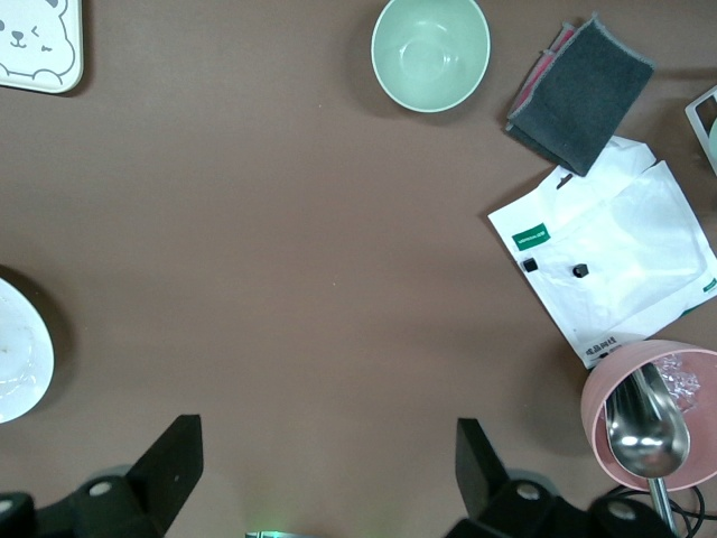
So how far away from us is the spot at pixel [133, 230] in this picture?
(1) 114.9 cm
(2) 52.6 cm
(2)
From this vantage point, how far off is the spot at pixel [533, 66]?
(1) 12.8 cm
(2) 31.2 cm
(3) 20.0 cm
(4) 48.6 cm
(4)
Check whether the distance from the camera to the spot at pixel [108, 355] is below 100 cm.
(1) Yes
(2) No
(1)
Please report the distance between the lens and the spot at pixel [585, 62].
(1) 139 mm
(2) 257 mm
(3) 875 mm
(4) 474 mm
(4)
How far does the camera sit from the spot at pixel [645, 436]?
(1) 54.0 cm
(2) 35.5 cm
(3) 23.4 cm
(1)
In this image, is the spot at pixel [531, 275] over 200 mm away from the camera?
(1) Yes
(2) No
(1)
